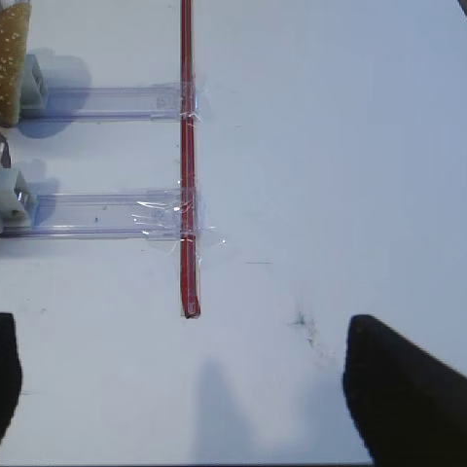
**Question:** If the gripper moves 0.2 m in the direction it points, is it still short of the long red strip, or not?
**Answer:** yes

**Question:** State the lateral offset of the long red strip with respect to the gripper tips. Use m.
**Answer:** right 0.006 m

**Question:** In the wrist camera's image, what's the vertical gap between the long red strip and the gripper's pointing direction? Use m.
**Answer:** up 0.002 m

